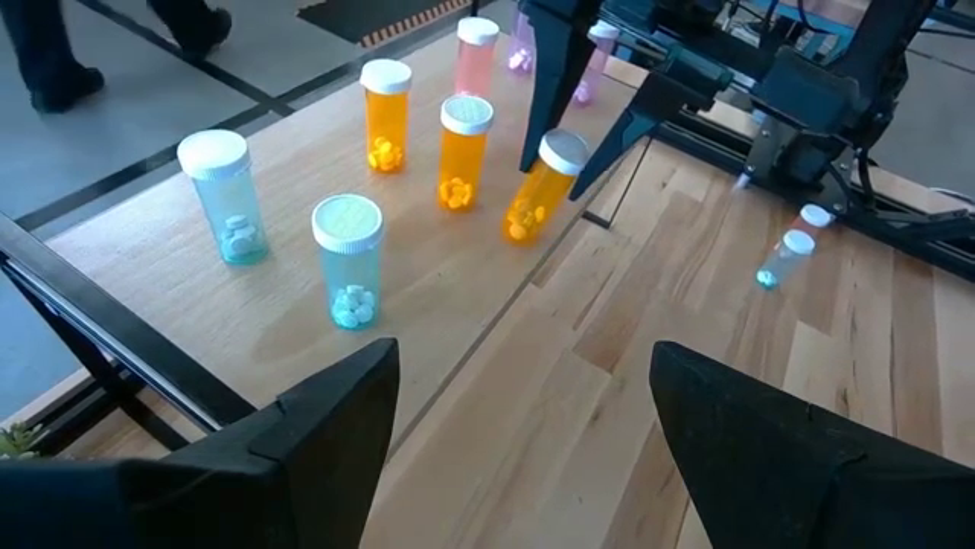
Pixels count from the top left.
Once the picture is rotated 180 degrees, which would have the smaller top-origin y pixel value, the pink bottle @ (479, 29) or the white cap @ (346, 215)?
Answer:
the white cap
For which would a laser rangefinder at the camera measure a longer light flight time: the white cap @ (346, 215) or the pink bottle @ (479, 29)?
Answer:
the pink bottle
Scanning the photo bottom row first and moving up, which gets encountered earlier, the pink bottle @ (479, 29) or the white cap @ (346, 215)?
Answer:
the white cap
